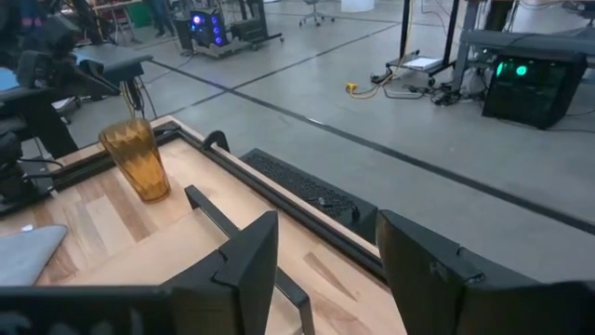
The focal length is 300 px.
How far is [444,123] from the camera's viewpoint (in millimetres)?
2438

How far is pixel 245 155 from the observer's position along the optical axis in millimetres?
1235

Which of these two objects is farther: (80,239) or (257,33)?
(257,33)

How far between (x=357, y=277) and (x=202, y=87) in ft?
12.007

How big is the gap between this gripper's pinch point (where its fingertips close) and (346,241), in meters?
0.386

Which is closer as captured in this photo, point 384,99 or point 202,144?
point 202,144

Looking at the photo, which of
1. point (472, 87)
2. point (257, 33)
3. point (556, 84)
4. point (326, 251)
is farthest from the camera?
point (257, 33)

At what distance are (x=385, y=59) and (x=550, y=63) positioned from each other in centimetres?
194.3

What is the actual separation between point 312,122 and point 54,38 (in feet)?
7.357

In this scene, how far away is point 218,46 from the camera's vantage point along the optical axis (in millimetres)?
4438

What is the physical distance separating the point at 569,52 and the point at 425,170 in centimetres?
125.2

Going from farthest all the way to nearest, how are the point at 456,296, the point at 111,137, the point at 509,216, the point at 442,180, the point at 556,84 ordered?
the point at 556,84 > the point at 442,180 > the point at 509,216 > the point at 111,137 > the point at 456,296

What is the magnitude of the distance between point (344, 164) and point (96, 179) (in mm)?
1625

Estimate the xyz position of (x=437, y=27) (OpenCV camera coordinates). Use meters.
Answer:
(1.907, -1.958, 4.137)

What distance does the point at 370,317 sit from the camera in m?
0.389

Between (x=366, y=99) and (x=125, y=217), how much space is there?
2667 millimetres

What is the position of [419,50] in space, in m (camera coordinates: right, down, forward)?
(1.401, -1.379, 3.492)

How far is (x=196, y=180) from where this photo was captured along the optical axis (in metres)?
0.672

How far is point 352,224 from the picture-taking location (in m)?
0.892

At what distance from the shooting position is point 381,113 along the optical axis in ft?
8.748

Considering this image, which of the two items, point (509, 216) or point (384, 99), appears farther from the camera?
point (384, 99)

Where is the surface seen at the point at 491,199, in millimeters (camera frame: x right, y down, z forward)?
(1096, 170, 1713)

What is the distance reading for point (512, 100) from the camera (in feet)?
7.513

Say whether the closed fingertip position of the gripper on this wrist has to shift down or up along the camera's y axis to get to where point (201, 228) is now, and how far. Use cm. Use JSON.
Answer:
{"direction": "down", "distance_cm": 4.8}

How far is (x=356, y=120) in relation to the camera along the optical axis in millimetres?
2617

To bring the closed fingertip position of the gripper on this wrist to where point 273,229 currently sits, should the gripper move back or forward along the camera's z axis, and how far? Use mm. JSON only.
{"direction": "back", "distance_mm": 18}

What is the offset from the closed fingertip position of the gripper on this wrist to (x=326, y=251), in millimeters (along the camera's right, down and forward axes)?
(34, 111, 371)
